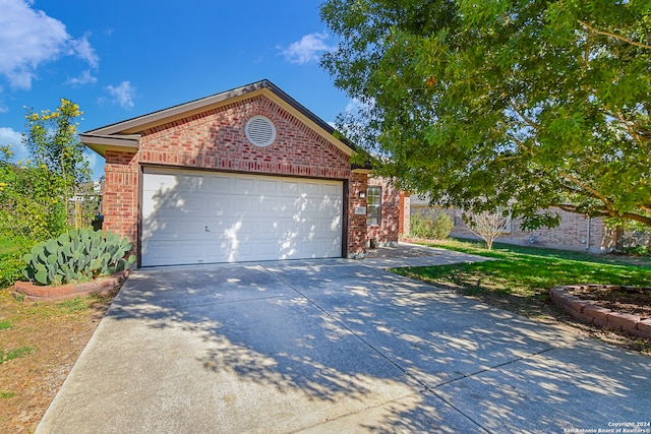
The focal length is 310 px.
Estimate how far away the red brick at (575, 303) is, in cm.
494.1
